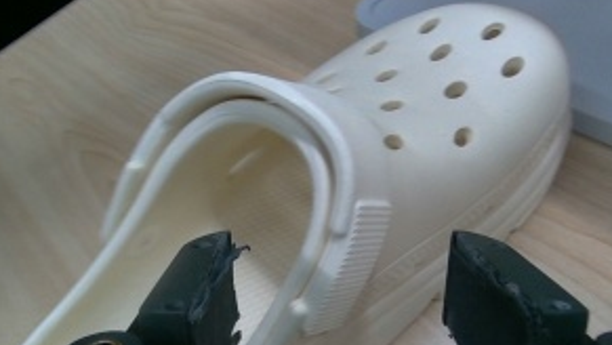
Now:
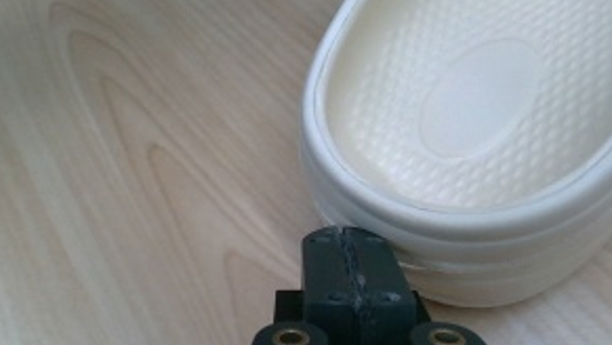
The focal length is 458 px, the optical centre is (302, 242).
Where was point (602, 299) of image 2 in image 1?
hidden
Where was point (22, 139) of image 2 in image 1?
[54, 235]
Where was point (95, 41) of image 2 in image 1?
[101, 156]
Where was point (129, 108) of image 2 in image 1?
hidden
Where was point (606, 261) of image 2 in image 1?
hidden
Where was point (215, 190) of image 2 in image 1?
hidden
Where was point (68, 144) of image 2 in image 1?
[90, 234]
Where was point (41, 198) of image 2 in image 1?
[74, 276]
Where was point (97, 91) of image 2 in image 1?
[108, 193]
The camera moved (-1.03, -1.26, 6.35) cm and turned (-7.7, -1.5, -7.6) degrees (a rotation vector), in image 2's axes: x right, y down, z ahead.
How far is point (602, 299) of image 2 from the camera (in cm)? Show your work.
In image 1: hidden, so can't triangulate
Depth ≈ 12.4 cm
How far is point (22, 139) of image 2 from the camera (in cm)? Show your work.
In image 1: (54, 235)
Lens distortion: small
Corrected for the turn = (54, 235) rotated by (7.7, 1.5, 7.6) degrees = (73, 141)
Parallax in x = 73 - 22 = 51 px
Pixels from centre = 73 - 302 = -229 px
Depth = (focal length × move right - pixels from centre × move ahead) / parallax = (458 × (-1.03) - (-229) × 6.35) / 51 = (-471.74 - (-1454.15)) / 51 = 982.41 / 51 = 19.3 cm
